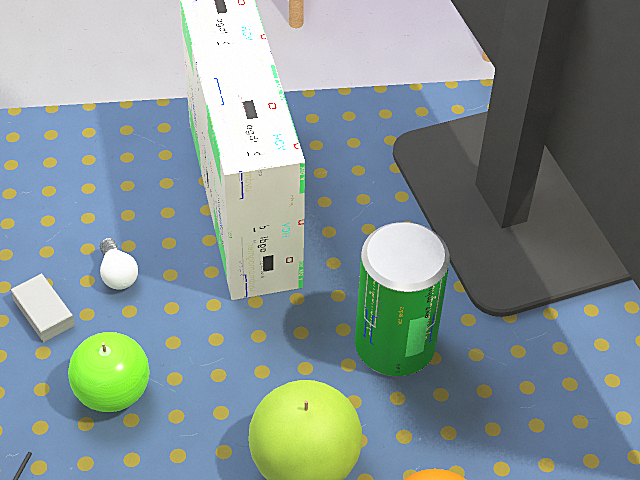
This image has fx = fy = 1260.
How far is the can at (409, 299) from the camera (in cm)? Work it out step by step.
Physical size ≈ 6.5 cm
Edge pixels: (358, 292), (442, 305)
Apparent size = √((442 - 358)² + (305 - 292)²) = 85 px
Distance from the camera = focal length × physical size / apparent size = 1260 × 6.5 / 85 = 96.4 cm
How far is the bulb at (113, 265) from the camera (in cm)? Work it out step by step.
Physical size ≈ 3.5 cm
Edge pixels: (103, 255), (132, 283)
Apparent size = √((132 - 103)² + (283 - 255)²) = 40 px
Distance from the camera = focal length × physical size / apparent size = 1260 × 3.5 / 40 = 110.2 cm
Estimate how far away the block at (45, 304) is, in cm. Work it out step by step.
Physical size ≈ 3.2 cm
Edge pixels: (26, 318), (58, 296)
Apparent size = √((58 - 26)² + (318 - 296)²) = 39 px
Distance from the camera = focal length × physical size / apparent size = 1260 × 3.2 / 39 = 103.4 cm
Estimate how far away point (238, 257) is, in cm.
101.2
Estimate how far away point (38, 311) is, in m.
1.024
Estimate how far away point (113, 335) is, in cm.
96.6
